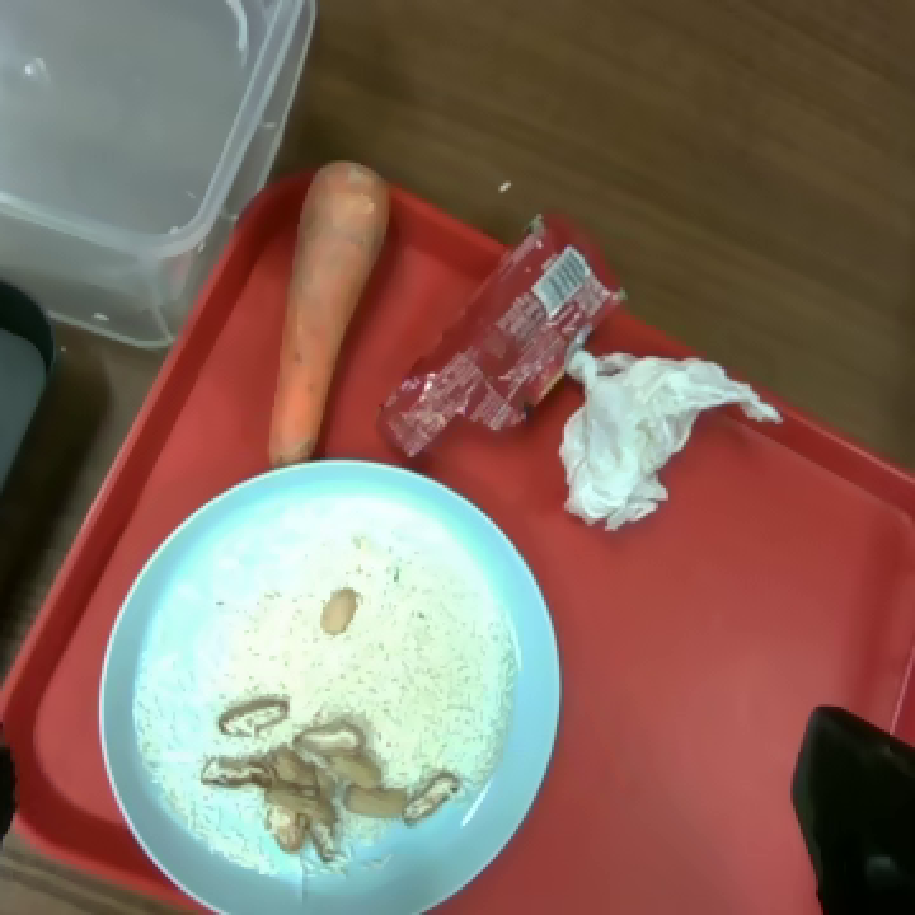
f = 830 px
(1) If a crop box centered on the red wrapper were slid until it was centered on the carrot, would it slide left or right?
[A] left [B] right
Solution: A
(2) Does a leftward nudge carry the white tissue toward the centre or away from the centre of the image?
[A] toward the centre [B] away from the centre
Solution: A
(3) To close the horizontal gap between the white tissue and the gripper by moving only the white tissue, should it be shifted left or right?
[A] right [B] left
Solution: B
(4) From the camera's view, which way would the red wrapper have to be slid to move it away from the gripper, right or left?
[A] left [B] right
Solution: B
